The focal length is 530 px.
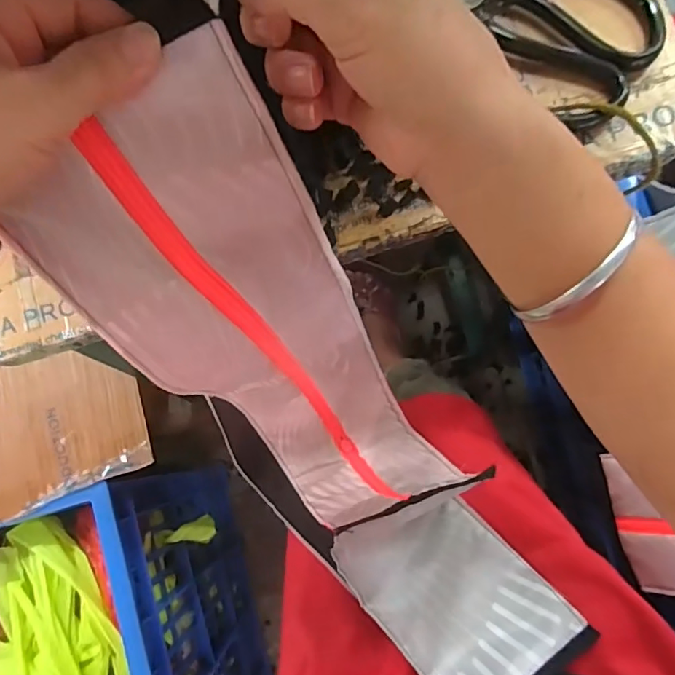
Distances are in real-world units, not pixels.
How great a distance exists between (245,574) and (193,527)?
0.289 m

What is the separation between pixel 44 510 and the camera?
56.4cm

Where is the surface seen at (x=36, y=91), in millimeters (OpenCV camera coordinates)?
(-99, -80, 176)

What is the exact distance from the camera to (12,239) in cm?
23.9

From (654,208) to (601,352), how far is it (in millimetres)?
330

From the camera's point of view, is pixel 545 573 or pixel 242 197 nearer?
pixel 242 197

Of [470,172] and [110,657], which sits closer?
[470,172]

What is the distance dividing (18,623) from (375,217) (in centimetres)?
67.6

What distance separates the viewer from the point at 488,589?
0.458m

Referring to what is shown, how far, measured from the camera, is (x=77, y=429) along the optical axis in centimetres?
57.1

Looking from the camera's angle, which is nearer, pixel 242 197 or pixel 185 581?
pixel 242 197

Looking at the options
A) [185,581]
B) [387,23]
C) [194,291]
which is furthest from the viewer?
[185,581]

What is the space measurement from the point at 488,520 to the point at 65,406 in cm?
46.7

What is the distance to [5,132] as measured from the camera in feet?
0.558

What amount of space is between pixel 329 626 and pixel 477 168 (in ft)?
1.455

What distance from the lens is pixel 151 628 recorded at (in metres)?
0.576

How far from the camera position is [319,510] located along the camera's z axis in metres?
0.454

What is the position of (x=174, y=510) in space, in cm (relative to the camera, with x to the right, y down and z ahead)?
(-24.5, 25.9, 75.8)

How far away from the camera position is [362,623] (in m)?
0.487

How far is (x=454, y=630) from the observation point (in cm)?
44.4

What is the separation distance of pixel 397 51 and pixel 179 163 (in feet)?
0.325

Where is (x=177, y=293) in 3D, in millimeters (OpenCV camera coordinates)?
(-83, -22, 270)

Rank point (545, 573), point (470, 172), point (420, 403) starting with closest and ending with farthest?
point (470, 172)
point (545, 573)
point (420, 403)
